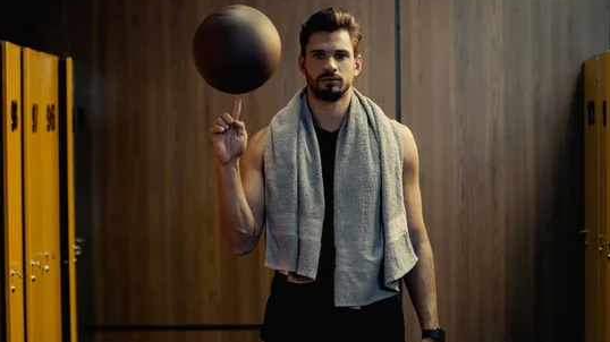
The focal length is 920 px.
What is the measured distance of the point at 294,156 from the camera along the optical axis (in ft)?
8.53

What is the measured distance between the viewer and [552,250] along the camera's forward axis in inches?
164

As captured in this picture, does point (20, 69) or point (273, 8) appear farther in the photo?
point (273, 8)

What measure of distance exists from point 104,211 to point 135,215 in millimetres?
139

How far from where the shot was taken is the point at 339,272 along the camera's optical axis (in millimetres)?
2495

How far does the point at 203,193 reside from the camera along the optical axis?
415cm

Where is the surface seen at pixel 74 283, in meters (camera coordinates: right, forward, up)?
(-0.95, 3.82, -0.47)

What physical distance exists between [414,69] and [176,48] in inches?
42.1

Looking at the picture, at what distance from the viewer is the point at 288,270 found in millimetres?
2510

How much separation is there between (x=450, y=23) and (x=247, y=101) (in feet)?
3.20

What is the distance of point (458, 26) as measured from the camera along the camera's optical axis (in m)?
4.13

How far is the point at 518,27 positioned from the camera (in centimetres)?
415

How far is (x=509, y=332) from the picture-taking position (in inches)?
165

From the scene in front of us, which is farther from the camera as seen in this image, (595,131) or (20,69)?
(595,131)

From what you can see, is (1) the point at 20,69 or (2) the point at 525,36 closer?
(1) the point at 20,69

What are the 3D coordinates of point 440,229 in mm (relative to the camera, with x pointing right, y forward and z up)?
(612, 4158, -264)

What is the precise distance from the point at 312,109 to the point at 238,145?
42 centimetres

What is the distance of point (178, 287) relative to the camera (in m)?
4.19

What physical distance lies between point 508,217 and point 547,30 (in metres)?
0.87

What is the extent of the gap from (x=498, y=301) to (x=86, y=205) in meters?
1.90

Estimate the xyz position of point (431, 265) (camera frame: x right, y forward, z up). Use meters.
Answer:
(0.37, 2.66, -0.27)
